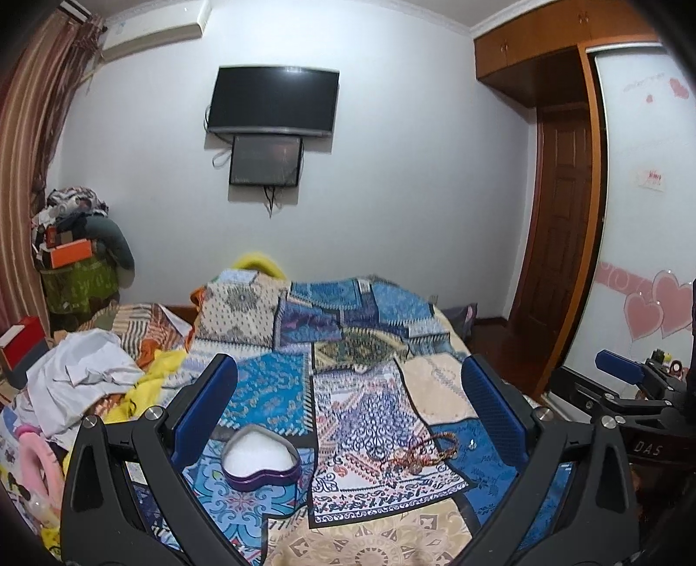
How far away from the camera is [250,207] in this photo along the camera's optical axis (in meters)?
1.449

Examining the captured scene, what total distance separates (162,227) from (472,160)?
7.072 ft

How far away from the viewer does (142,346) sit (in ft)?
2.452

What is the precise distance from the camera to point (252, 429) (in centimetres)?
31.3

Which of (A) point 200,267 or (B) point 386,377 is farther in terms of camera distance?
(A) point 200,267

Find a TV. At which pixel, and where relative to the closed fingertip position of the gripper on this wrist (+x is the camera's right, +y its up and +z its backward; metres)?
(272,102), offset (-0.434, 1.041, -1.087)

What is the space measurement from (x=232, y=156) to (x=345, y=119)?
2.292ft

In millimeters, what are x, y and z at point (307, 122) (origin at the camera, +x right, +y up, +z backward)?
(-233, 891, -1307)

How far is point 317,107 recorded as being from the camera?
1291 mm

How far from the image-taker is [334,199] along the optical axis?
1.550 metres

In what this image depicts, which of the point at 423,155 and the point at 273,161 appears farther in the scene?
the point at 423,155

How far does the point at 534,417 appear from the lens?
64mm

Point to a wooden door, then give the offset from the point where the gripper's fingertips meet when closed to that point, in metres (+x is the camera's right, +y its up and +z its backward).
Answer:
[561, 243], offset (1.590, 0.314, -1.394)

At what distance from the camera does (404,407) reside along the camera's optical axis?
37.7 centimetres

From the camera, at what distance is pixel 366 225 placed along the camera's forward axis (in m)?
1.649

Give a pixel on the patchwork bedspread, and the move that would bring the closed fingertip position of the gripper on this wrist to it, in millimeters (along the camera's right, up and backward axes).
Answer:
[356, 400], offset (13, -158, -270)

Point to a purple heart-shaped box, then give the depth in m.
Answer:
(260,464), 0.257 m

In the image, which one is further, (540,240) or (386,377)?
(540,240)

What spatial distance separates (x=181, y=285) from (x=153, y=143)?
940mm

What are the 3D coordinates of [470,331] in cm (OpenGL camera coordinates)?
(84.2, -35.2, -170.8)

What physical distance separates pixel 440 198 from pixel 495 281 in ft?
3.025
